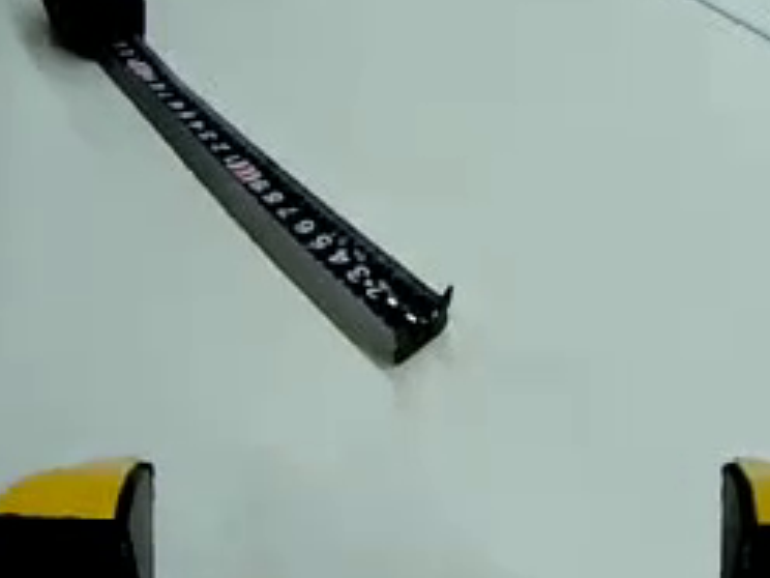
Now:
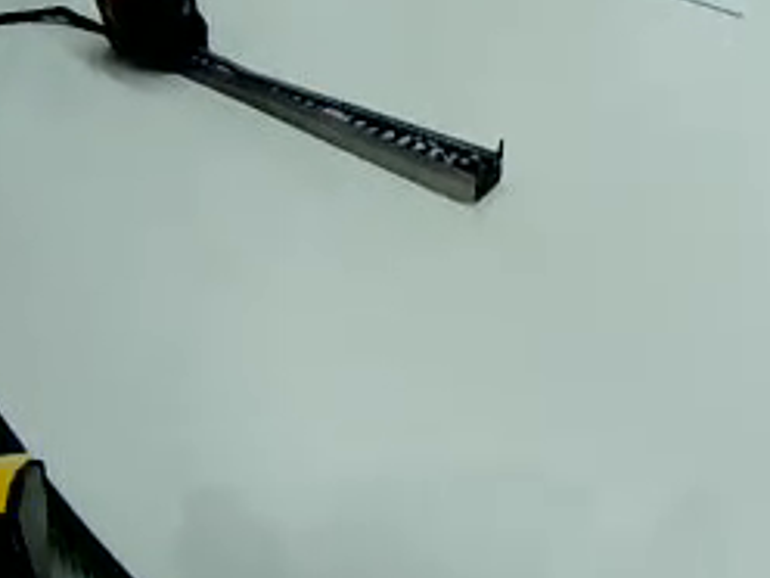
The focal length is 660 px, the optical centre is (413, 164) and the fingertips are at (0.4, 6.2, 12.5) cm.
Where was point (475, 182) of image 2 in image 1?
[398, 337]
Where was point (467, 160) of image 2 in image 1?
[396, 299]
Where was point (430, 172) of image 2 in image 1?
[344, 303]
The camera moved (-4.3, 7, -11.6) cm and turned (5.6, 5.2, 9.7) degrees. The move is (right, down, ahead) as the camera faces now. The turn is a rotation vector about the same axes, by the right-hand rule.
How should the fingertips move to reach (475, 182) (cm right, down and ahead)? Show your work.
In image 1: (398, 337)
Lens distortion: small
Without the rotation = (398, 337) rotated by (-5.6, -5.2, -9.7) degrees = (373, 414)
Disparity in y = 414 - 182 = 232 px
Pixels from centre = 414 - 164 = 250 px
Depth = (focal length * move down - pixels from centre * move ahead) / disparity = (660 * 7 - 250 * (-11.6)) / 232 = (4620 - (-2900)) / 232 = 7520 / 232 = 32.4 cm
Right of the camera = (x - centre x) * depth / focal length = (475 - 413) * 32.4 / 660 = 3.0 cm
Down from the camera = (y - centre y) * depth / focal length = (182 - 164) * 32.4 / 660 = 0.9 cm
Offset = (right, down, depth) - fingertips = (3.0, 0.9, 32.4) - (0.4, 6.2, 12.5) = (2.6, -5.3, 19.9) cm
Between the fingers? no
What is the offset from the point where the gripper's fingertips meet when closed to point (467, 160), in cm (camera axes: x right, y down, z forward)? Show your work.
In image 1: (396, 299)
Lens distortion: small
Without the rotation = (396, 299) rotated by (-5.6, -5.2, -9.7) degrees = (364, 375)
Disparity in y = 375 - 160 = 215 px
Pixels from centre = 375 - 164 = 211 px
Depth = (focal length * move down - pixels from centre * move ahead) / disparity = (660 * 7 - 211 * (-11.6)) / 215 = (4620 - (-2447.6)) / 215 = 7067.6 / 215 = 32.9 cm
Right of the camera = (x - centre x) * depth / focal length = (467 - 413) * 32.9 / 660 = 2.7 cm
Down from the camera = (y - centre y) * depth / focal length = (160 - 164) * 32.9 / 660 = -0.2 cm
Offset = (right, down, depth) - fingertips = (2.7, -0.2, 32.9) - (0.4, 6.2, 12.5) = (2.3, -6.4, 20.4) cm
Between the fingers? no
